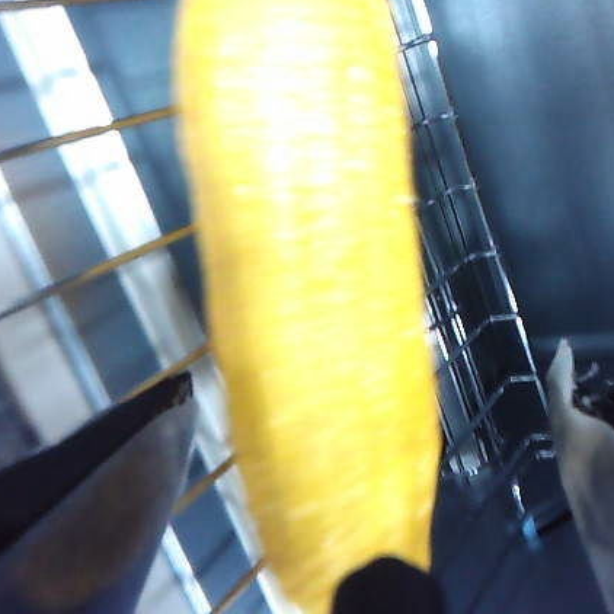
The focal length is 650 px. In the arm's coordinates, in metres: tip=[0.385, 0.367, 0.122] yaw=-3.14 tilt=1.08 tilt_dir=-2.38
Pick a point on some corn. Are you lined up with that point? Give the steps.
Corn: pixel (309, 310)
Where the gripper would land if it went straight down: (376, 389)
Error right in the picture: about -0.024 m
Error up in the picture: about 0.012 m
Picture right, in the arm's axes = (cos(yaw), sin(yaw)) = (cos(-3.14), sin(-3.14)) = (-1.000, -0.002)
Picture up, in the arm's axes = (-sin(yaw), cos(yaw)) = (0.002, -1.000)
Move = error right * picture right + error up * picture up = -0.024 * (-1.000, -0.002) + 0.012 * (0.002, -1.000) = (0.024, -0.012) m
Goal = tip + move = (0.385, 0.367) + (0.024, -0.012) = (0.409, 0.355) m
Length of the move = sqrt(0.024^2 + (-0.012)^2) = 0.027 m
Lined up (within 0.02 m)? 0.027 >= 0.02, so no
